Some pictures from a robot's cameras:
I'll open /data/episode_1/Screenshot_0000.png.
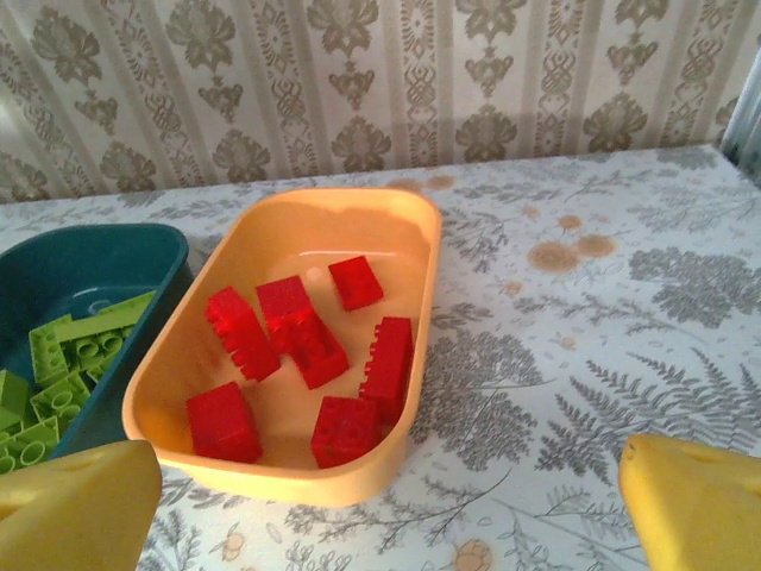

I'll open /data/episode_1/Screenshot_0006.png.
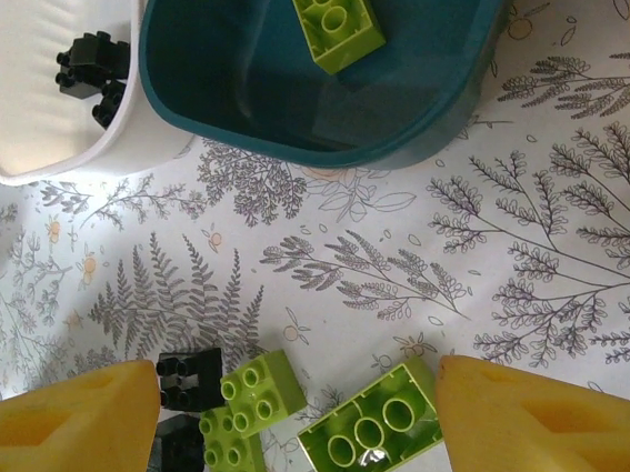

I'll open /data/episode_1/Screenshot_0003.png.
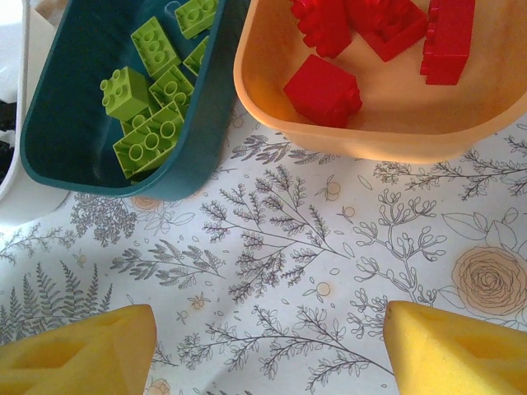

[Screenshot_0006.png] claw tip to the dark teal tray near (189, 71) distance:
0.19 m.
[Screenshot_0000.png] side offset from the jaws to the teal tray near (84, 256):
Left: 0.26 m.
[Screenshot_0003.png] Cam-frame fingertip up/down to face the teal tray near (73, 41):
Up.
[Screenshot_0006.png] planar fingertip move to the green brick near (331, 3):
Right: 0.02 m / up: 0.08 m.
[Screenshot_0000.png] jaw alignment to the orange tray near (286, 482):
Left: 0.05 m / down: 0.10 m.
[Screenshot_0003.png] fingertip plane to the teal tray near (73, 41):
0.25 m.
